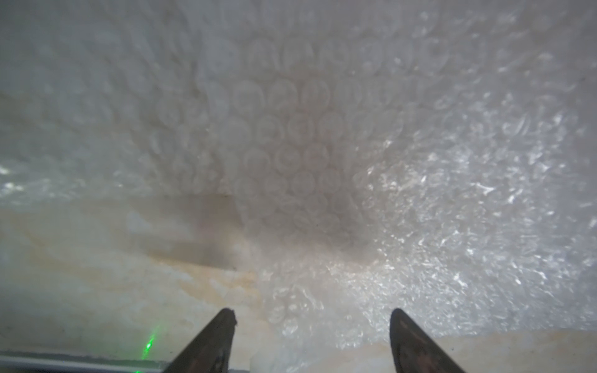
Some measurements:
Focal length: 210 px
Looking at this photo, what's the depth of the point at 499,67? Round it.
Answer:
7 centimetres
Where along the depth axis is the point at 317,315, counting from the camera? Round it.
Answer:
13 centimetres
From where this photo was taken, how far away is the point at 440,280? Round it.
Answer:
12 centimetres
